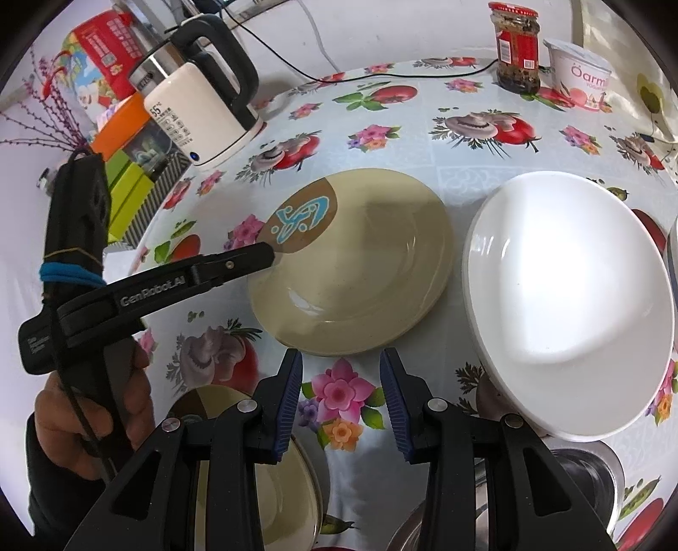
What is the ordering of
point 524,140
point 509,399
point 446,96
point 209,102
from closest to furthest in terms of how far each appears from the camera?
1. point 509,399
2. point 524,140
3. point 446,96
4. point 209,102

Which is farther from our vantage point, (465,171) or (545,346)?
(465,171)

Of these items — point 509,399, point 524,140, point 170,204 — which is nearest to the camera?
point 509,399

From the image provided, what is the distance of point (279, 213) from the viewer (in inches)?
8.25

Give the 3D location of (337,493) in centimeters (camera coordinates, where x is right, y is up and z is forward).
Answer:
(-0.1, -12.4, 12.2)

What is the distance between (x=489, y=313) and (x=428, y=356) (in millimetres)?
72

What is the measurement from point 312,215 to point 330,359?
0.373ft

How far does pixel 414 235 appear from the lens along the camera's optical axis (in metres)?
0.163

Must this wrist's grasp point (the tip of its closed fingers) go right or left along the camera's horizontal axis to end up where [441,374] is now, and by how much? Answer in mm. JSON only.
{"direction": "right", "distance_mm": 57}

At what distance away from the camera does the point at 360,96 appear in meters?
0.304

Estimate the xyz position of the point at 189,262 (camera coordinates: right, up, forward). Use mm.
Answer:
(-73, 13, 113)

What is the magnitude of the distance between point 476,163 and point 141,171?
0.566 m

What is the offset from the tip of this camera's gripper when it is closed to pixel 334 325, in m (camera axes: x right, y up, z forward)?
(-0.004, 0.014, 0.030)

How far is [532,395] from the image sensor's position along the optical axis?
0.060 meters

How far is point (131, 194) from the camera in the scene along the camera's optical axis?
0.367 m

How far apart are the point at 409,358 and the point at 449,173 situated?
154mm

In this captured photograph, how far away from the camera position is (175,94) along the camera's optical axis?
0.234 metres

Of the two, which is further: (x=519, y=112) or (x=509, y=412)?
(x=519, y=112)

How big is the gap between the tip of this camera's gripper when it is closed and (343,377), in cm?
3.0

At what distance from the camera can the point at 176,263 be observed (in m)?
0.108

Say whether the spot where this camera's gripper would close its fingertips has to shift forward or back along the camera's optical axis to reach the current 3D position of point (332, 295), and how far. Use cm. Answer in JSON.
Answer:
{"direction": "forward", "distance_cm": 4.3}

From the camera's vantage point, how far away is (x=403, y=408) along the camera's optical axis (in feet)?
0.258

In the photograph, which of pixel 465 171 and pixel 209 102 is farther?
pixel 209 102

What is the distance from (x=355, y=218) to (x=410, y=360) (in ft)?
0.359

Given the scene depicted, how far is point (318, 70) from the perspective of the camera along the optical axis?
404 mm

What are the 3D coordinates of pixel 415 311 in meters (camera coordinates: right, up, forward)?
(0.042, -0.013, 0.139)

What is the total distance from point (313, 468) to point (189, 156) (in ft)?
1.493
